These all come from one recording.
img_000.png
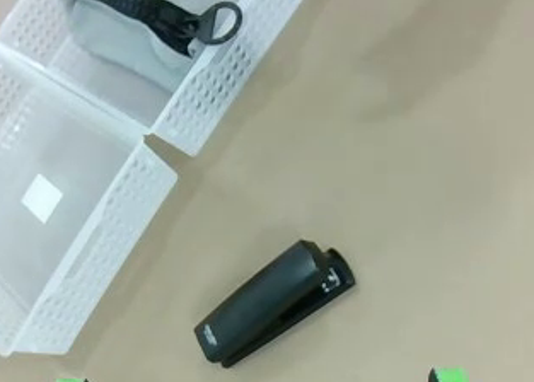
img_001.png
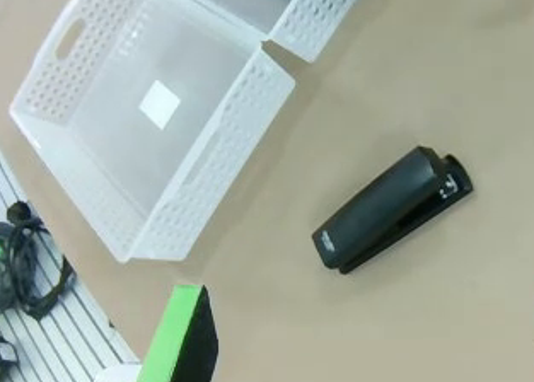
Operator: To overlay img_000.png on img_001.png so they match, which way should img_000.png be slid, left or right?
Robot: right
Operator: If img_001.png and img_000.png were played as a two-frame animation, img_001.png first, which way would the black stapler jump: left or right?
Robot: left
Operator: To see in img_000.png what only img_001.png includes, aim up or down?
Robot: down
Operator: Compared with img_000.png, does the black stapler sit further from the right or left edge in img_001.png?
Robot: left
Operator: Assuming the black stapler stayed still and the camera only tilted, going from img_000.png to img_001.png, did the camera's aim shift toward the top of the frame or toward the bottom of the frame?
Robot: toward the bottom of the frame
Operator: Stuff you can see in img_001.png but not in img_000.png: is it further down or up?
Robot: down
